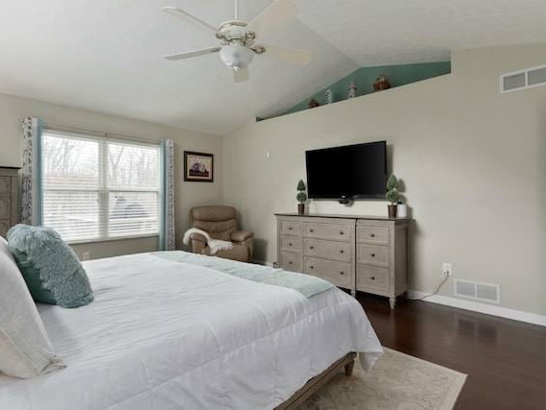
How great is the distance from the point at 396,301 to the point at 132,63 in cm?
403

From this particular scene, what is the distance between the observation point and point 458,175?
3489 mm

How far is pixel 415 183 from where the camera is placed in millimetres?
3788

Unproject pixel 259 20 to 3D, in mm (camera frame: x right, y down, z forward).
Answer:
(-86, -1154, 1974)

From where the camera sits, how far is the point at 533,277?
3.09 meters

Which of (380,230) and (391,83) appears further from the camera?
(391,83)

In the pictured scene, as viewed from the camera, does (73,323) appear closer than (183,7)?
Yes

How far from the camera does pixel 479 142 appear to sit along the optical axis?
336cm

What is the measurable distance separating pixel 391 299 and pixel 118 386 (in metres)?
3.11

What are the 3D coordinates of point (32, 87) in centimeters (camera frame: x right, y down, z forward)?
(-278, -135, 355)

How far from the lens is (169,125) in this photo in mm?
5154

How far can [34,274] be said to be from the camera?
1433 mm

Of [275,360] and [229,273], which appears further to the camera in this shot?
[229,273]

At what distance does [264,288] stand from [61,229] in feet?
11.5

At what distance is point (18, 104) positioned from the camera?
3662mm

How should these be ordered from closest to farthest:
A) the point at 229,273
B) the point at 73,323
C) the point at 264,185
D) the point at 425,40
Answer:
the point at 73,323, the point at 229,273, the point at 425,40, the point at 264,185

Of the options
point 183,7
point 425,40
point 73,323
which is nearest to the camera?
point 73,323

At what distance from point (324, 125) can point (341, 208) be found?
1238mm

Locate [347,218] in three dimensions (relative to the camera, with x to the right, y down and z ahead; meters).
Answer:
(0.89, 0.16, 3.81)

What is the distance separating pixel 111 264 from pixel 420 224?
328 centimetres

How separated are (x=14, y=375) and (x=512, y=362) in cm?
293

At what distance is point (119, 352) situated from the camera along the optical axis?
41.6 inches

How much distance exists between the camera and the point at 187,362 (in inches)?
45.0
